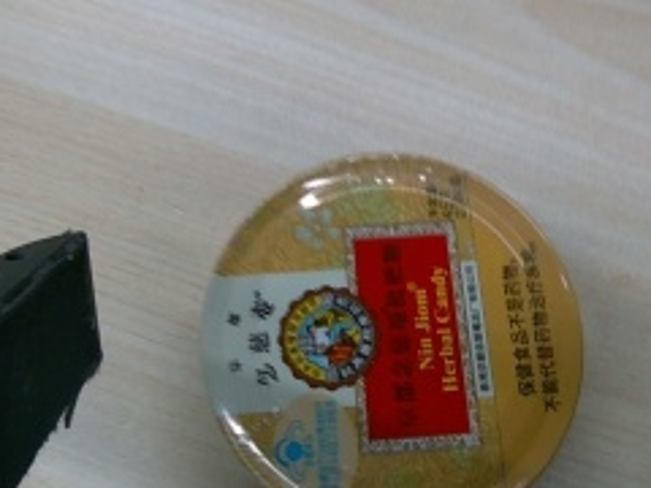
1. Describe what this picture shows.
A round gold tin of Nin Jiom Herbal Candy lies on a pale wood-grain surface, with a dark gripper finger at the left edge.
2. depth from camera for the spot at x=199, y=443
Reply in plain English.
4.9 inches or so.
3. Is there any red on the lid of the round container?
Yes, there is a red panel on the lid.
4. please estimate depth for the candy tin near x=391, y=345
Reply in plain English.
Approximately 4.2 inches.
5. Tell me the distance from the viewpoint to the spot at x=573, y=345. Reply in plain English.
Its depth is about 4.3 inches.
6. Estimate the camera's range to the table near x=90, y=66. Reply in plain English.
Approximately 5.8 inches.
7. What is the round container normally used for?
Holding herbal candy
